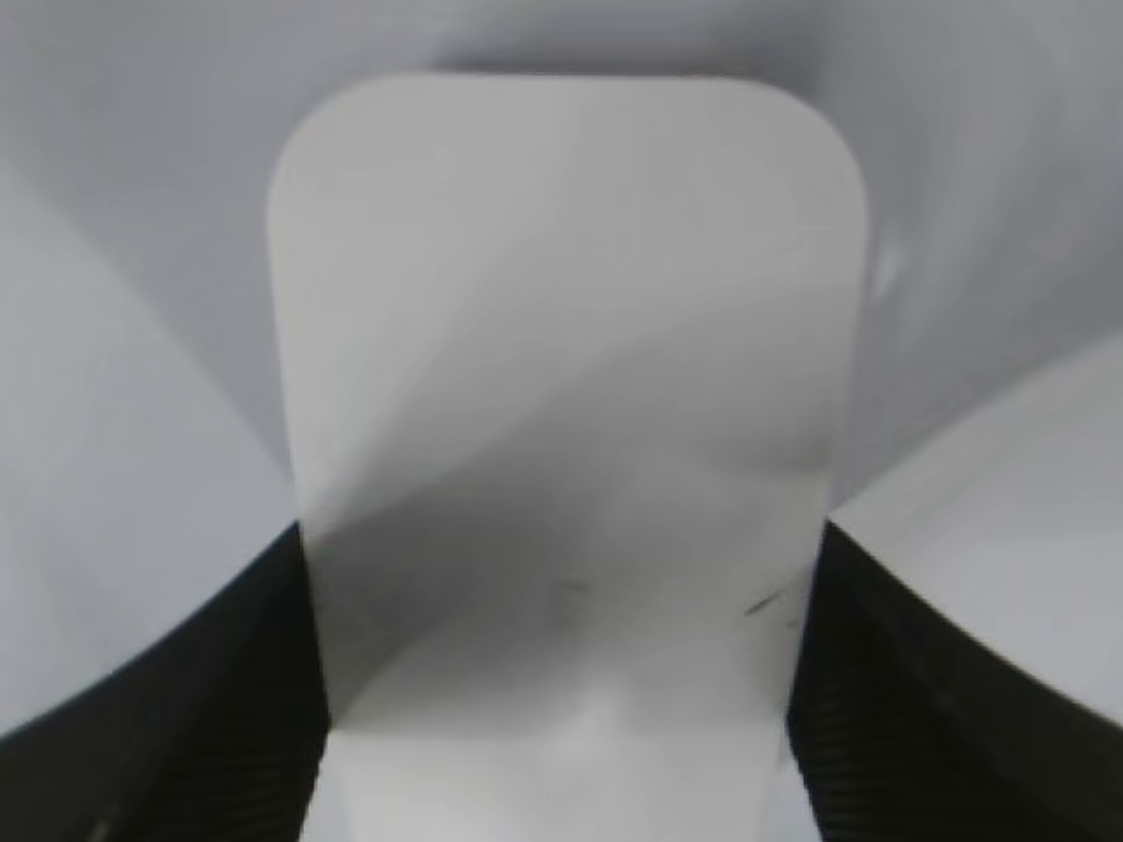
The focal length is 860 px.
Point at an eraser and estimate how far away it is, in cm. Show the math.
Pixel: (562, 349)
Edge pixels: (292, 457), (829, 457)
Apparent size = 829 − 292 = 537 px
Real size ≈ 5.9 cm
Depth = focal length × real size / apparent size = 860 × 5.9 / 537 = 9.4 cm
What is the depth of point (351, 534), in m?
0.10
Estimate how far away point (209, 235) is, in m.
0.11
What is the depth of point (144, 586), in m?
0.14
